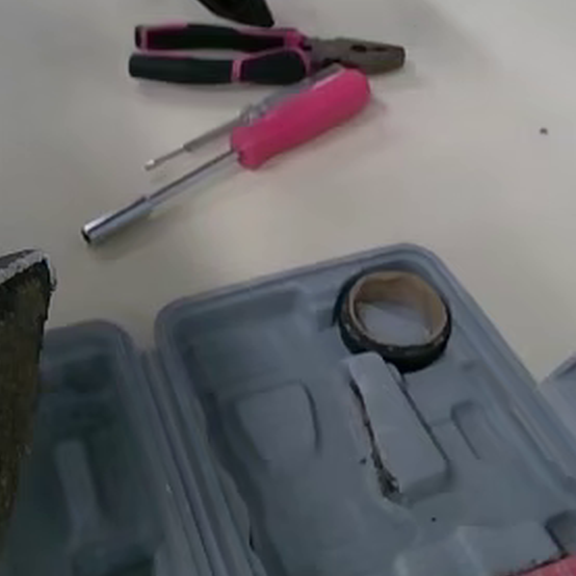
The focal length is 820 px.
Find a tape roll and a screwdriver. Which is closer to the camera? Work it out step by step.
Tape roll: pixel (396, 315), depth ≈ 31.7 cm
Screwdriver: pixel (339, 96), depth ≈ 41.0 cm
Compare the depths: 31.7 < 41.0
Closer: tape roll
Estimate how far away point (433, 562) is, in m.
0.243
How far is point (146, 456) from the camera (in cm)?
26.6
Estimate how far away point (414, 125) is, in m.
0.435
